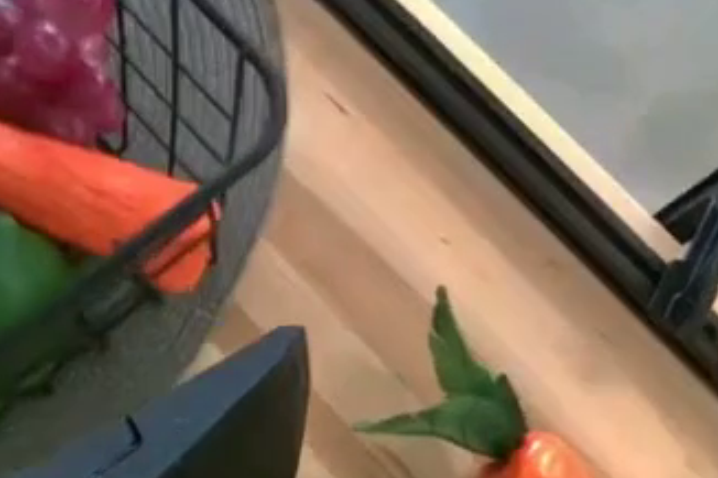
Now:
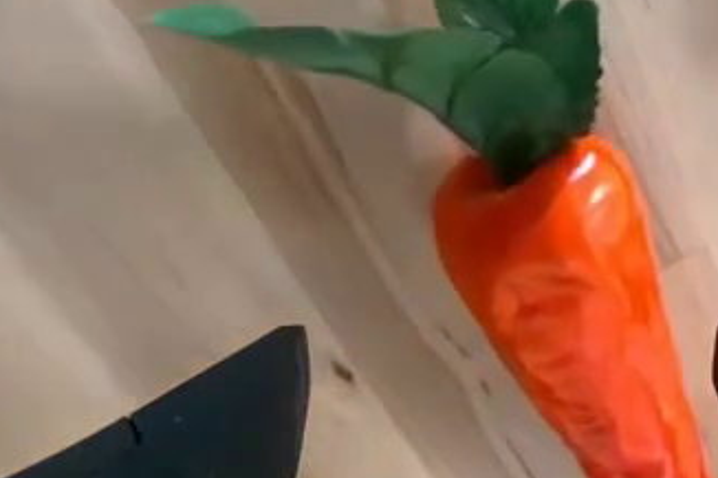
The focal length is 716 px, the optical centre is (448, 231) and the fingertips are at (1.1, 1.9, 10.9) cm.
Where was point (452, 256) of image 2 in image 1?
out of view
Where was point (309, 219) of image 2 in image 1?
out of view
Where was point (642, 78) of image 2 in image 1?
[559, 400]
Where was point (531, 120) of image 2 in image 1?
[500, 431]
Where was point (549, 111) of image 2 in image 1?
[505, 424]
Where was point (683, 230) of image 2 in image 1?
[619, 474]
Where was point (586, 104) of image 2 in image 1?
[519, 416]
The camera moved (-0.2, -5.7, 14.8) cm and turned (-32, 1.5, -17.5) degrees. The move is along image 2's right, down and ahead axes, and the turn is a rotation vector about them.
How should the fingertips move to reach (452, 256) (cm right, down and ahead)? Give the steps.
Same point in image 1: out of view, so can't triangulate
Estimated depth ≈ 13.7 cm
Right of the camera = (x − centre x) × depth ÷ focal length = (452 − 448) × 13.7 ÷ 716 = 0.1 cm
Down from the camera = (y − centre y) × depth ÷ focal length = (256 − 231) × 13.7 ÷ 716 = 0.5 cm
From the fingertips = (right, down, depth) − fingertips = (0.1, 0.5, 13.7) − (1.1, 1.9, 10.9) = (-1.0, -1.4, 2.8) cm
Between the fingers? no
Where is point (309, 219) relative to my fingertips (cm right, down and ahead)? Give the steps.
Same point in image 1: out of view, so can't triangulate
Estimated depth ≈ 15.6 cm
Right of the camera = (x − centre x) × depth ÷ focal length = (309 − 448) × 15.6 ÷ 716 = -3.0 cm
Down from the camera = (y − centre y) × depth ÷ focal length = (219 − 231) × 15.6 ÷ 716 = -0.3 cm
From the fingertips = (right, down, depth) − fingertips = (-3.0, -0.3, 15.6) − (1.1, 1.9, 10.9) = (-4.1, -2.2, 4.7) cm
Between the fingers? no
